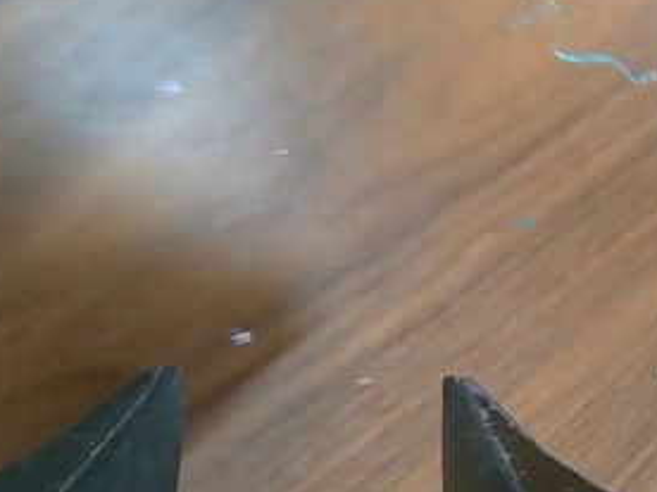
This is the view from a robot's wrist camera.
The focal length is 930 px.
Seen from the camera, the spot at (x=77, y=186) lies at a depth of 15 cm.
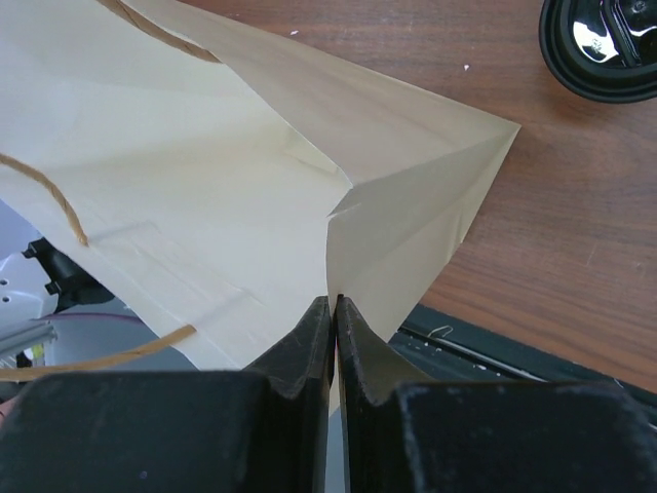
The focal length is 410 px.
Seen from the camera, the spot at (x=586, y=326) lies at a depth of 34 cm.
